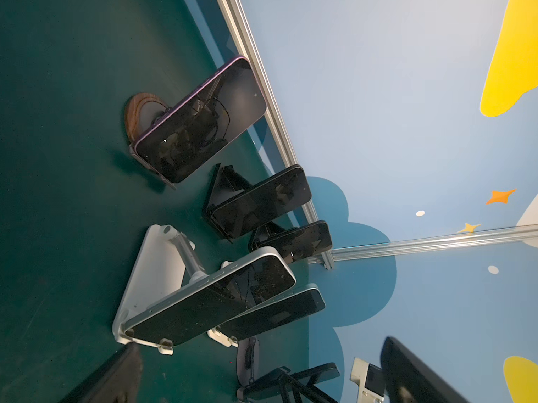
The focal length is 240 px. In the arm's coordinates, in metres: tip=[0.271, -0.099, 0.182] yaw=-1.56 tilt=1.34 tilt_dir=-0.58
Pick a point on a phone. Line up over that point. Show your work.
Phone: at (188, 134)
Where the gripper would land: (25, 338)
Gap right in the image: about 0.046 m
Gap up in the image: about 0.176 m
Image right, in the arm's axes = (cos(yaw), sin(yaw)) = (cos(-1.56), sin(-1.56)) = (0.011, -1.000)
Image up, in the arm's axes = (-sin(yaw), cos(yaw)) = (1.000, 0.011)
Move = gap right * image right + gap up * image up = 0.046 * (0.011, -1.000) + 0.176 * (1.000, 0.011) = (0.177, -0.044) m
Target = tip + move = (0.271, -0.099) + (0.177, -0.044) = (0.448, -0.143) m
Distance to move = sqrt(0.177^2 + (-0.044)^2) = 0.182 m
Lined up already (within 0.02 m)? 0.182 >= 0.02, so no
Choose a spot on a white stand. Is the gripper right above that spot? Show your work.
White stand: at (155, 279)
Where the gripper would land: (25, 338)
Gap right in the image: about 0.088 m
Gap up in the image: about 0.048 m
Image right, in the arm's axes = (cos(yaw), sin(yaw)) = (cos(-1.56), sin(-1.56)) = (0.011, -1.000)
Image up, in the arm's axes = (-sin(yaw), cos(yaw)) = (1.000, 0.011)
Move = gap right * image right + gap up * image up = 0.088 * (0.011, -1.000) + 0.048 * (1.000, 0.011) = (0.049, -0.087) m
Target = tip + move = (0.271, -0.099) + (0.049, -0.087) = (0.320, -0.186) m
Distance to move = sqrt(0.049^2 + (-0.087)^2) = 0.100 m
Lined up (within 0.02 m)? 0.100 >= 0.02, so no
